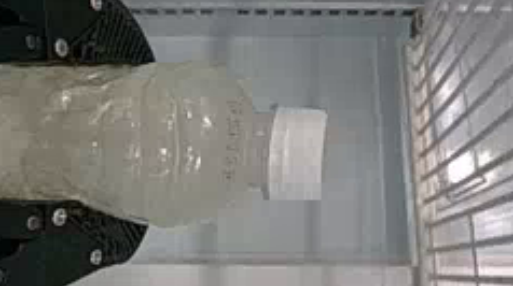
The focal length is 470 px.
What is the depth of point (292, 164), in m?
0.145
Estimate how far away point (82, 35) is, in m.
0.133
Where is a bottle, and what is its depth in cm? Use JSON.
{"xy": [154, 145], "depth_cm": 13.2}
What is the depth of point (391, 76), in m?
0.384
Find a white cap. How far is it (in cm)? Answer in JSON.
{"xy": [289, 181], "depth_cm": 14.6}
